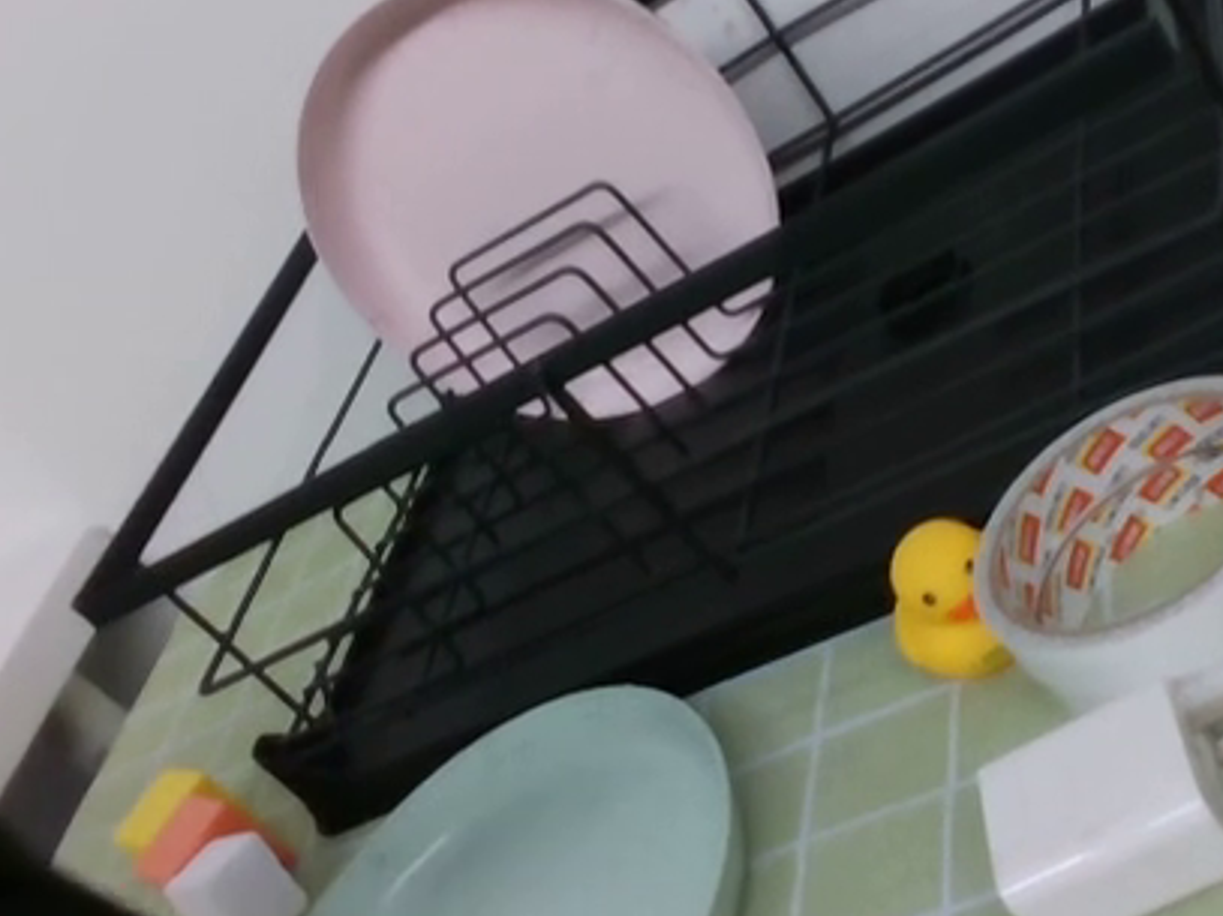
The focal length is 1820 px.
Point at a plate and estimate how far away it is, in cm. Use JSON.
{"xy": [488, 94], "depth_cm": 67.0}
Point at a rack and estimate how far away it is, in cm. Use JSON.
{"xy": [1095, 199], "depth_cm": 60.0}
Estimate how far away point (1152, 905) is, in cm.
40.9
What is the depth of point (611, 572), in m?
0.610
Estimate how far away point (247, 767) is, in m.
0.735
